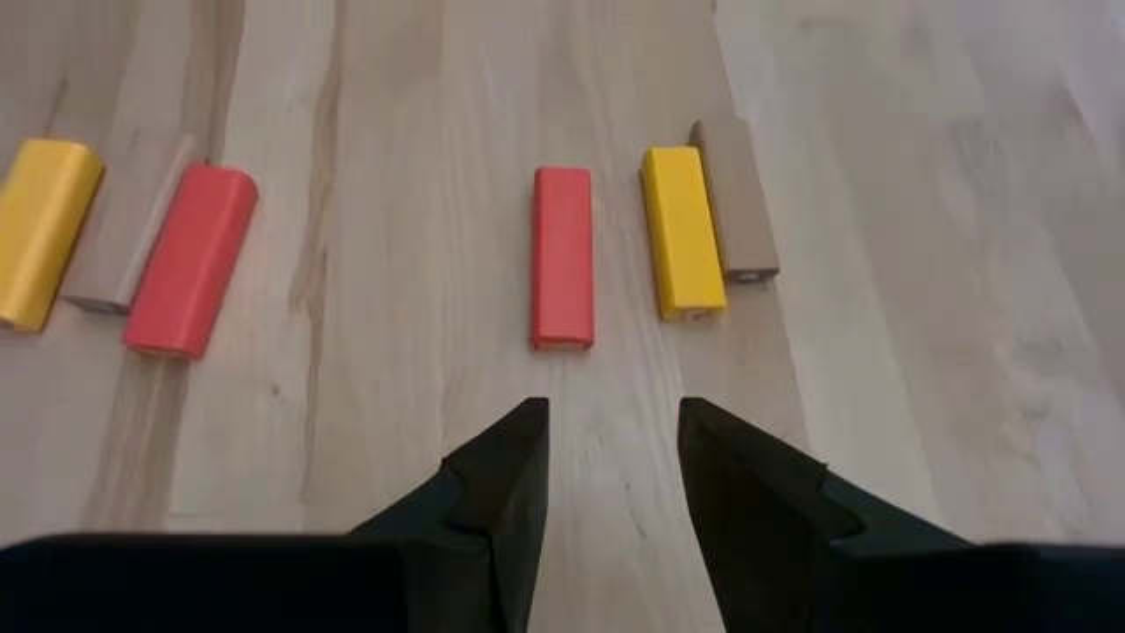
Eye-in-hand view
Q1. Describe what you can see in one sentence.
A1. Several coloured rectangular blocks lie on a flat surface, with the two dark fingers of a gripper reaching in from the bottom of the view.

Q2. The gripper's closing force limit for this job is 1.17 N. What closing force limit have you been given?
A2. The closing force limit is 1.17 N.

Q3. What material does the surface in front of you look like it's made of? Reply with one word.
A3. Wood

Q4. Could you tell me the width of the yellow block near (679, 229)?
A4. 2.7 centimetres

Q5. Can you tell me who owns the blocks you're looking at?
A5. No, the photo can't show that.

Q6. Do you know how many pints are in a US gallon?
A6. Eight pints

